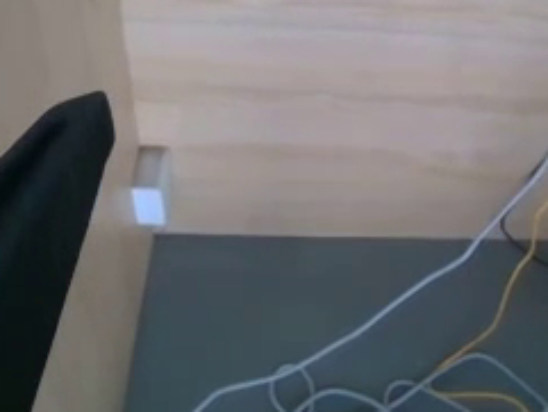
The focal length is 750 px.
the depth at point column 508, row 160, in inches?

Around 42.4 inches.

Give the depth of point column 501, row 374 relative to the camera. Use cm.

Around 107.1 centimeters.

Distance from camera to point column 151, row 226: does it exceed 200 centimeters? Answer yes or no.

No.

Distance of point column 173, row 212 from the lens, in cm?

Around 115.2 centimeters.

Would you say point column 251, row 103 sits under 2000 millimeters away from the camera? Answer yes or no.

Yes.

